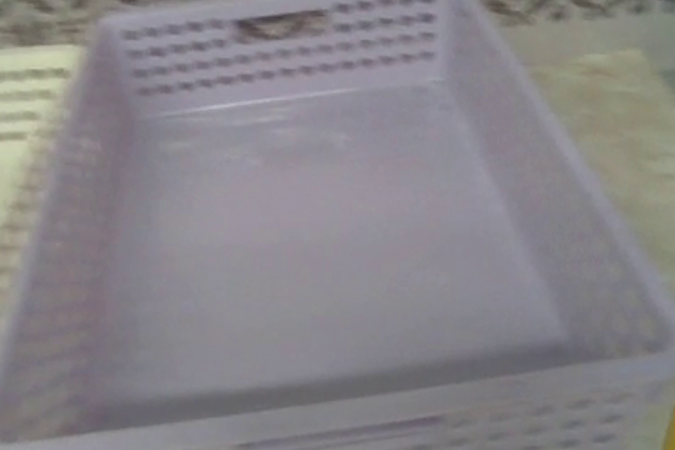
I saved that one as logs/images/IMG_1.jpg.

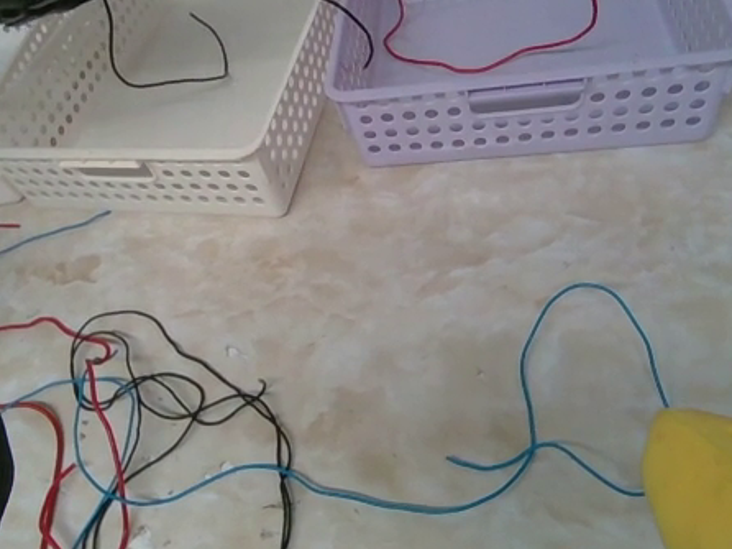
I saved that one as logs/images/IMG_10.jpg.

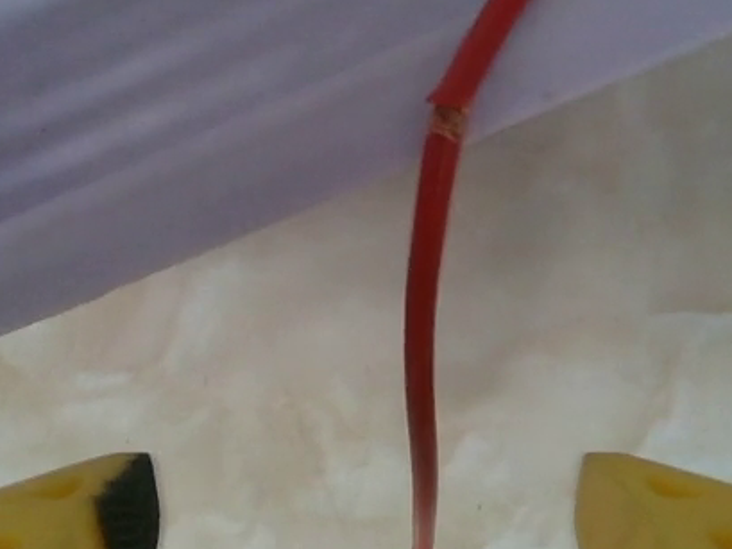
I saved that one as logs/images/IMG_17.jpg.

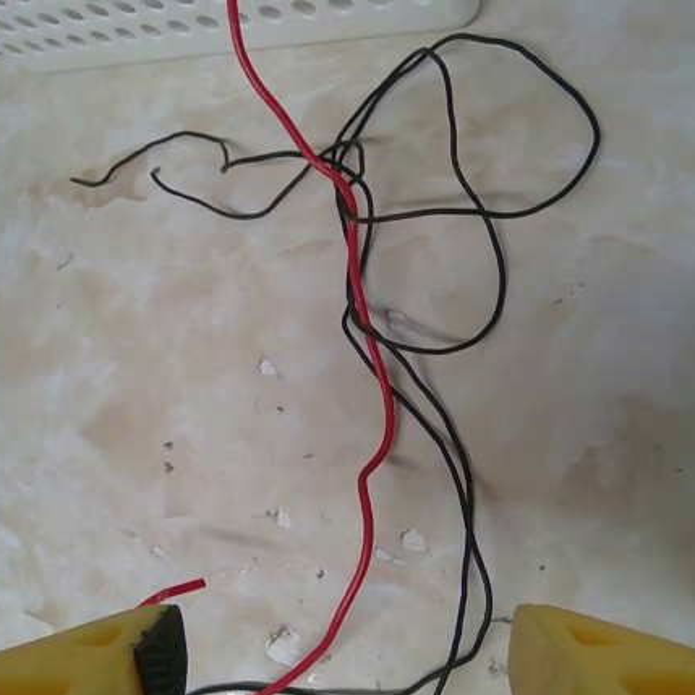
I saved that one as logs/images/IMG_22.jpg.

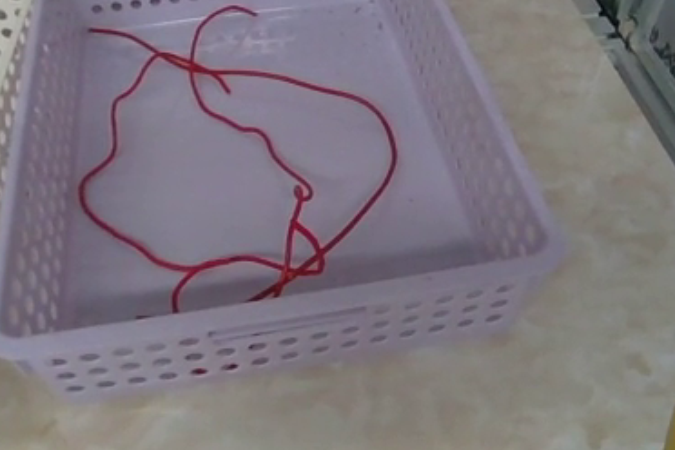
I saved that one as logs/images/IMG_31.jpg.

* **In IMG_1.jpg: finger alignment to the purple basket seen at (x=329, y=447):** 0.7 centimetres right and 13.0 centimetres down
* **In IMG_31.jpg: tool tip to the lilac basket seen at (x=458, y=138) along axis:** 32.0 centimetres
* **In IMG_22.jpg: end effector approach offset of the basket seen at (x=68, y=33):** 24.9 centimetres
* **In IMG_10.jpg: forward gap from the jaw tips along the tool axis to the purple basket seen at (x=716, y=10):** 34.1 centimetres
